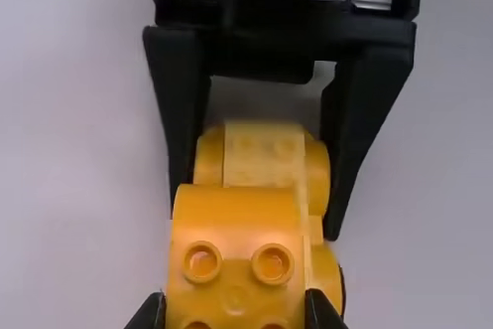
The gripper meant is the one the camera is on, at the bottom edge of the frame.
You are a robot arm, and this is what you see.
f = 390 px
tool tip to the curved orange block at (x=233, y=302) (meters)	0.009
